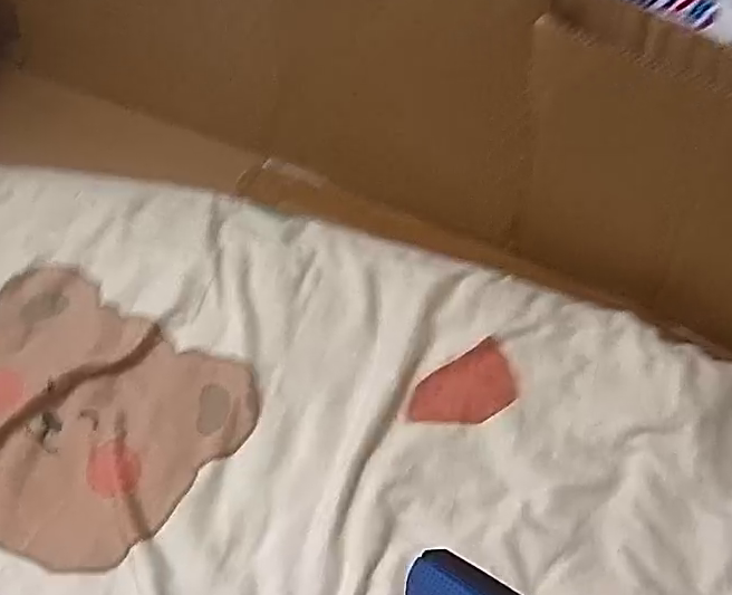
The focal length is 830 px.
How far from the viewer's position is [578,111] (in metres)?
0.481

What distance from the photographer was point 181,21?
626mm

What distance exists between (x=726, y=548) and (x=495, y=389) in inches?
6.94

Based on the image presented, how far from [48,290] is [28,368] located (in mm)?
65

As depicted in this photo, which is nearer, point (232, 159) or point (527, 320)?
point (527, 320)

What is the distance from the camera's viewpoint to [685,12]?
18.88 inches

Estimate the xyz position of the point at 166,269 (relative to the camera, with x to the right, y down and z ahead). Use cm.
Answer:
(-13.5, -2.0, 55.6)

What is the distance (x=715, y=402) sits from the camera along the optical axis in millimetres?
499

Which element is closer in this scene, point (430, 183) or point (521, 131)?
point (521, 131)

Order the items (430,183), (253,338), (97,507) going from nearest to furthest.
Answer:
(97,507) → (253,338) → (430,183)

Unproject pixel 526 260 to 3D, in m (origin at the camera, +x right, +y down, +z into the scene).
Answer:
(0.119, -0.027, 0.604)

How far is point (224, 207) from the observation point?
60.7 centimetres

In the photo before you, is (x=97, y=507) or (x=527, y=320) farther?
(x=527, y=320)

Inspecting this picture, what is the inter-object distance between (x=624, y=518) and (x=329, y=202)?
1.063 feet

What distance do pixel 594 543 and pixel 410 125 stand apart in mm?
308

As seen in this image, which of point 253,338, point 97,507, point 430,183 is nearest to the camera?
point 97,507

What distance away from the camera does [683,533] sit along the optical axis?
451 millimetres

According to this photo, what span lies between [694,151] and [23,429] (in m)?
0.433

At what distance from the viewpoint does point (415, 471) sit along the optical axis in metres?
0.474

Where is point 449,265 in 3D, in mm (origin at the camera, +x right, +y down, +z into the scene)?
(59, -23, 581)

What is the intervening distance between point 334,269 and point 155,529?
22.1 cm

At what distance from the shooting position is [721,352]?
21.67 inches

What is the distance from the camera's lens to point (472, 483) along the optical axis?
0.470 m
